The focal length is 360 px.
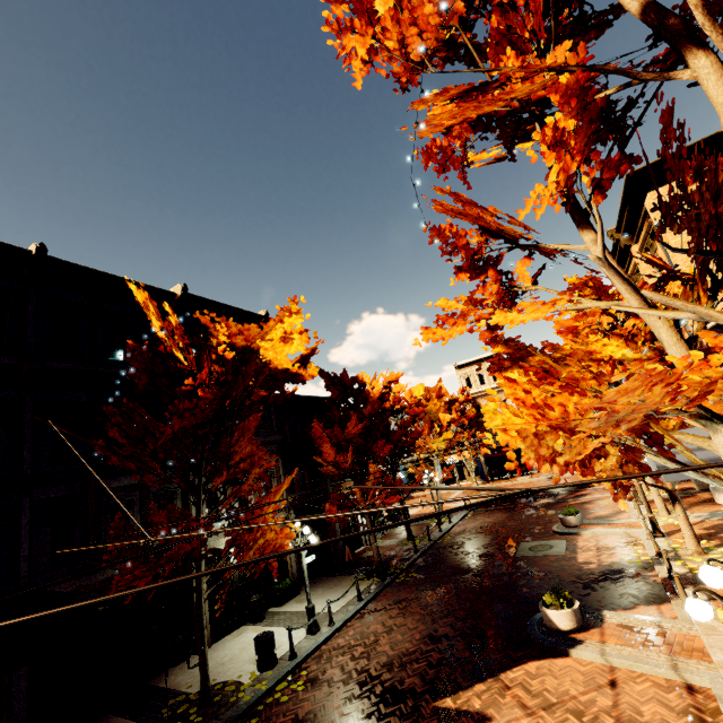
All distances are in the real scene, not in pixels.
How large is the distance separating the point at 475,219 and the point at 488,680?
10.7 metres

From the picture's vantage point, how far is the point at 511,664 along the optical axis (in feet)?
29.2

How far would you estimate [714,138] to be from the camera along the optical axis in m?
13.2

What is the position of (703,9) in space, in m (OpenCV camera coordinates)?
(3.52, -3.62, 3.72)

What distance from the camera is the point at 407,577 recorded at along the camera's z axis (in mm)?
16438

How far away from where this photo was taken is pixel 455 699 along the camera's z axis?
26.6ft

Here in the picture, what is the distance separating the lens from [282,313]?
959cm

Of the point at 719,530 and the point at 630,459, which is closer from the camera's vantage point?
the point at 630,459

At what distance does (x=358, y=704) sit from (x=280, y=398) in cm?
863

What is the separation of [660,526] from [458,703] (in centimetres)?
1317

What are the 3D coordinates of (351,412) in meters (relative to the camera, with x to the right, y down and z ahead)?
(-0.48, 2.56, 17.98)

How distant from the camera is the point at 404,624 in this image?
12133 millimetres

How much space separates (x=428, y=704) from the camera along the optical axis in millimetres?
8148

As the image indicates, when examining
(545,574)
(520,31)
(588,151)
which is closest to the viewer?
(588,151)

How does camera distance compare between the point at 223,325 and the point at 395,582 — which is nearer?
the point at 223,325

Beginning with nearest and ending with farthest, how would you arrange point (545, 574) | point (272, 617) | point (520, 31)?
point (520, 31), point (545, 574), point (272, 617)

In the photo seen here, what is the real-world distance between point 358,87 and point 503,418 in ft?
21.0

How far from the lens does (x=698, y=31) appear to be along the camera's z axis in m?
5.53

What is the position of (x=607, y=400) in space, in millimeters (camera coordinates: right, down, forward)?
(1890, 300, 2781)

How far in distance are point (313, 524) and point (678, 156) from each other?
2071 centimetres

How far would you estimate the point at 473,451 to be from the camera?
4122 centimetres

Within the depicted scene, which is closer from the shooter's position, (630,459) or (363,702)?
(630,459)

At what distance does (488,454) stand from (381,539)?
21221 millimetres
